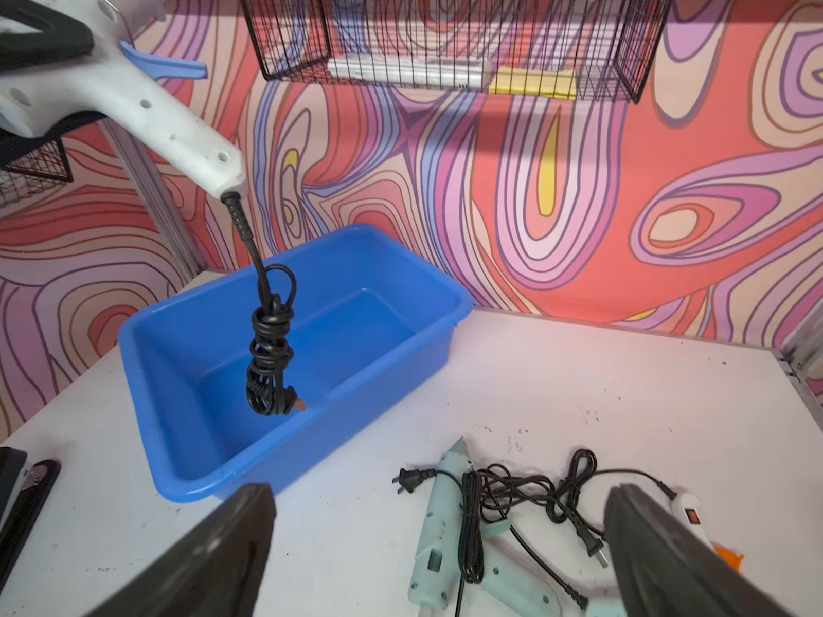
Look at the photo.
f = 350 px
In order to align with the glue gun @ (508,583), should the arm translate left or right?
My answer: right.
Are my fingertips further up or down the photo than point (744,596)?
The fingertips are further up in the photo.
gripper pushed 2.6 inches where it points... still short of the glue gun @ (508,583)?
Yes.
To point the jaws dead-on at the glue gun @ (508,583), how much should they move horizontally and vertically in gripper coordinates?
Move the gripper 2.4 inches right and 11.6 inches down.
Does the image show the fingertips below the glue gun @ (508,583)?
No.
